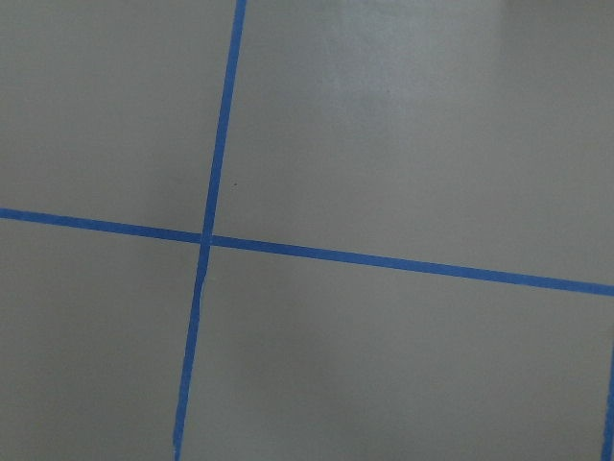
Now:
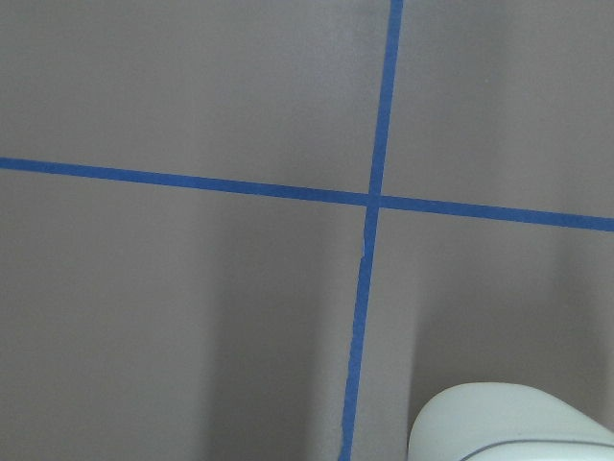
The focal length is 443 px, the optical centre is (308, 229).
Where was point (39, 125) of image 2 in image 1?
[312, 214]
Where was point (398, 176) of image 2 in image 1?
out of view
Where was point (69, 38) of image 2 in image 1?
[340, 134]
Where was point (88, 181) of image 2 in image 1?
[362, 268]
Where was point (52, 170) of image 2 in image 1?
[326, 257]
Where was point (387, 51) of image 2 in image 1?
out of view
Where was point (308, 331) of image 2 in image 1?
[569, 405]
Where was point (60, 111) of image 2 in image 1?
[333, 202]
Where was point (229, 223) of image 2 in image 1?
[497, 309]
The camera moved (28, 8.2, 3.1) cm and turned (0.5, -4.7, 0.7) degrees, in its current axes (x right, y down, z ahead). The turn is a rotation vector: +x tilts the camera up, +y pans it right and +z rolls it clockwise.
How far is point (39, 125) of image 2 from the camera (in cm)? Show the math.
In image 1: (312, 214)
Lens distortion: small
Corrected for the turn = (312, 214) rotated by (-0.5, 4.7, -0.7) degrees = (348, 218)
Shift in x = 348 − 39 = 309 px
Pixels from centre = 348 − 308 = 40 px
Depth = (focal length × move right − pixels from centre × move ahead) / shift = (443 × 28 − 40 × 3.1) / 309 = (12404 − 124) / 309 = 12280 / 309 = 39.7 cm
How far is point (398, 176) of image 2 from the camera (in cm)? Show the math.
In image 1: out of view, so can't triangulate
Estimated depth ≈ 35.7 cm
